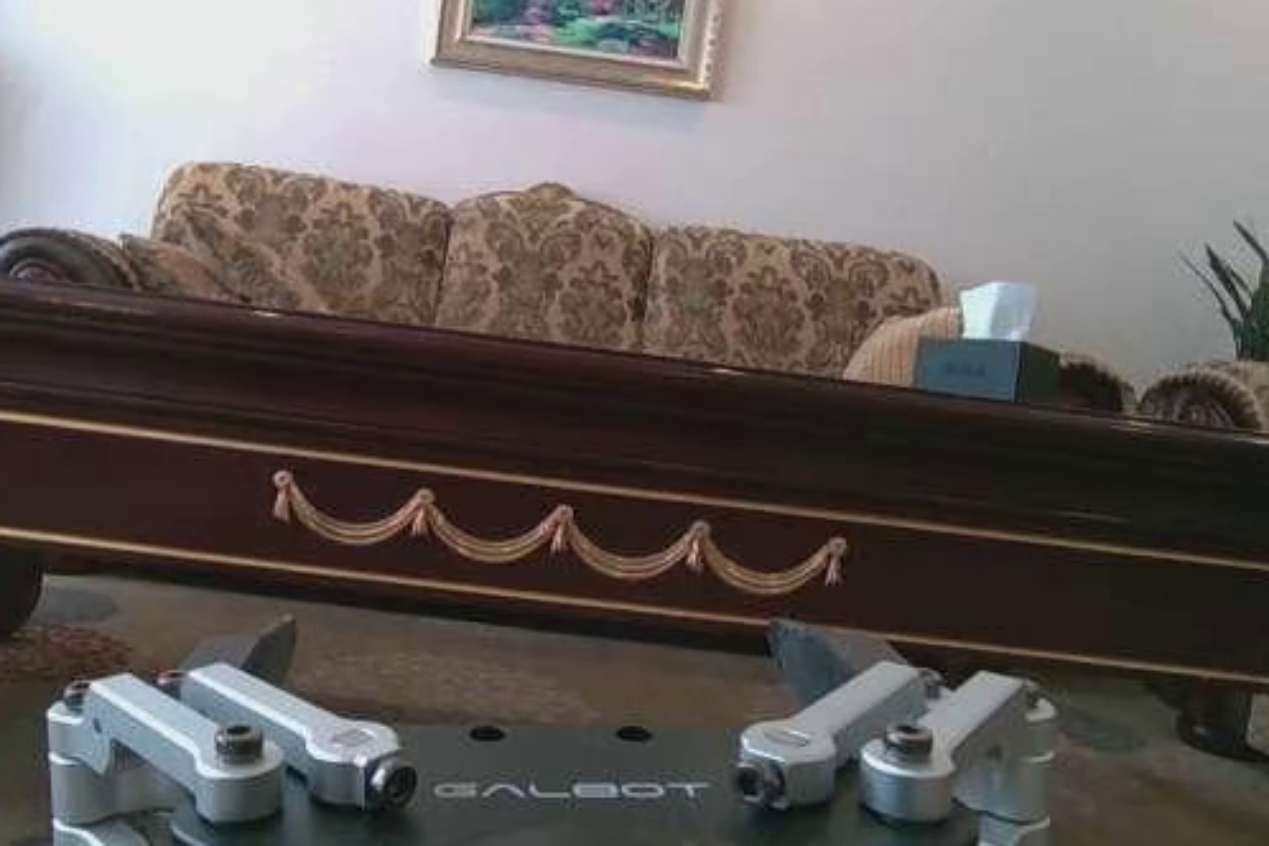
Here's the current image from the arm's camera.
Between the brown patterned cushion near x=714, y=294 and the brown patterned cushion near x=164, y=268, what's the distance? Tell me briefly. approx 132.9 cm
